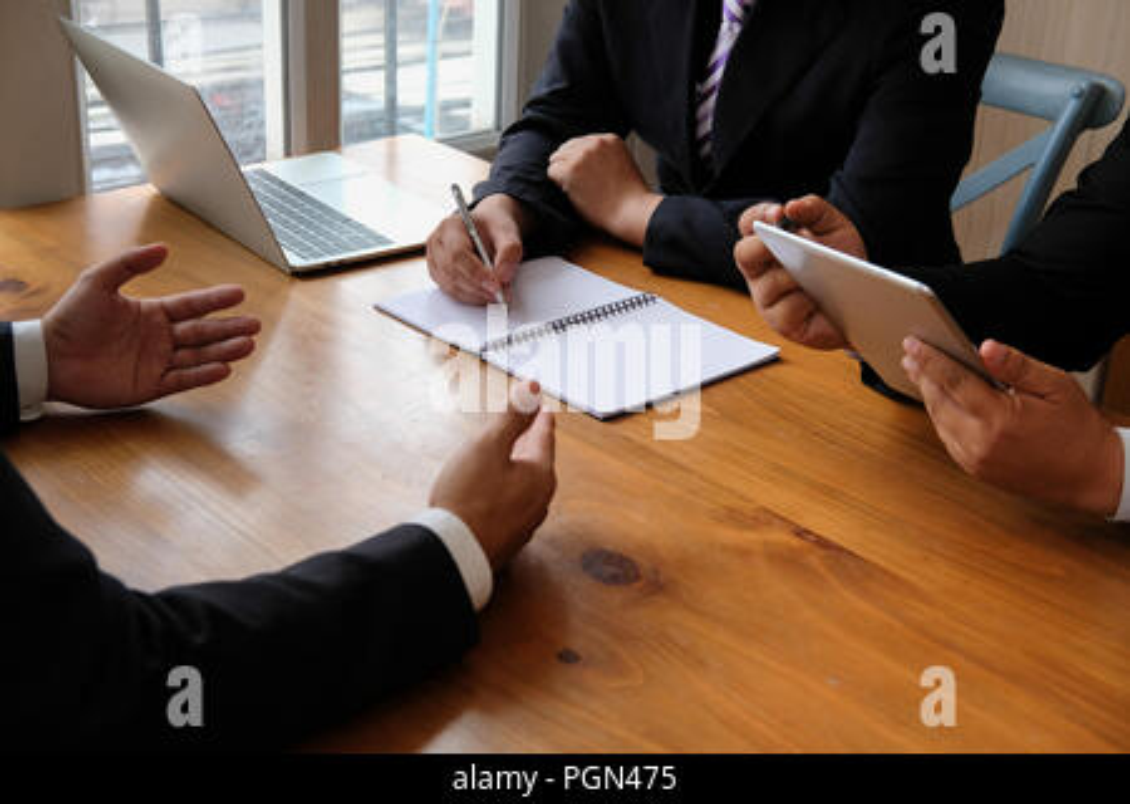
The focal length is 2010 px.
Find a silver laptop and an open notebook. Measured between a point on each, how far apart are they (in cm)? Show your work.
Silver laptop: pixel (252, 197), depth ≈ 172.8 cm
Open notebook: pixel (583, 337), depth ≈ 165.0 cm
Difference in the image plane ≈ 31.1 cm
Depth difference = 172.8 - 165.0 = 7.8 cm
Distance = √(difference in the image plane² + depth difference²) = √(31.1² + 7.8²) = 32.1 cm
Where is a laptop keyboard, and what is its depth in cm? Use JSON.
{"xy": [310, 222], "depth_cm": 186.5}
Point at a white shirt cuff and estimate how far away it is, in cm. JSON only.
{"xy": [460, 551], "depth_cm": 130.4}
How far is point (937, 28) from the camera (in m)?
1.768
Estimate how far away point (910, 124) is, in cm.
175.7
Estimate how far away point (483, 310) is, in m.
1.701
